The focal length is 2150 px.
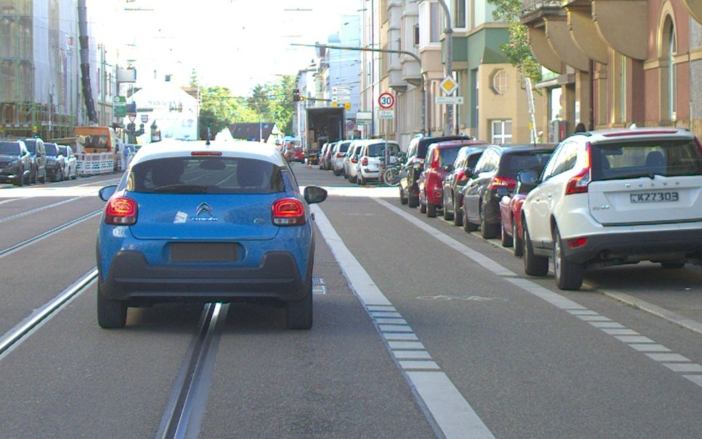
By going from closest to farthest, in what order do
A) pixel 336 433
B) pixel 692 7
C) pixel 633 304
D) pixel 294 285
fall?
pixel 336 433 < pixel 294 285 < pixel 633 304 < pixel 692 7

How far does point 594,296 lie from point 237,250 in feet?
22.5

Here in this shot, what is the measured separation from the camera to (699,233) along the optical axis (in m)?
21.9

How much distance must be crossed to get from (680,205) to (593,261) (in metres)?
1.06

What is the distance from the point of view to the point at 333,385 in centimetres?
1345

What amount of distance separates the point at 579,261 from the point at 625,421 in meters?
10.6

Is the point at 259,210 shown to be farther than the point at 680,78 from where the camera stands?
No

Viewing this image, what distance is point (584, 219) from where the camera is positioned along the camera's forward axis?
22239 mm

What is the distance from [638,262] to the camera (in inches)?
895

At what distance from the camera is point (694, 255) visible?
22240mm

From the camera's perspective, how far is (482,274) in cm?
2525

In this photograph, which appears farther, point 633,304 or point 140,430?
point 633,304

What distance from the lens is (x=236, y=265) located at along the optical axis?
1587 centimetres

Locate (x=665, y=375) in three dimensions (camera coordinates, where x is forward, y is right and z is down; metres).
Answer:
(14.27, 2.08, 1.02)

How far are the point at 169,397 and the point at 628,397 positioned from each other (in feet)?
9.05

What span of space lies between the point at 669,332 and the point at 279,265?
352 centimetres

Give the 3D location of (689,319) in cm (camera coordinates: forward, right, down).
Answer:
(1859, 291, 85)

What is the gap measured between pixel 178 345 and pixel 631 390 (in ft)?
12.4

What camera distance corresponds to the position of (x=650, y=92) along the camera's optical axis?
137ft

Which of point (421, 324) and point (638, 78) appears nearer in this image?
point (421, 324)

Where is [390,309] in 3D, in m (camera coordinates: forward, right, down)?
(19.23, 0.35, 0.80)

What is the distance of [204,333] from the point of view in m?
16.6

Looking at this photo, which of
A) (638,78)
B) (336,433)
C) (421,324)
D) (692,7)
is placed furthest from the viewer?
(638,78)
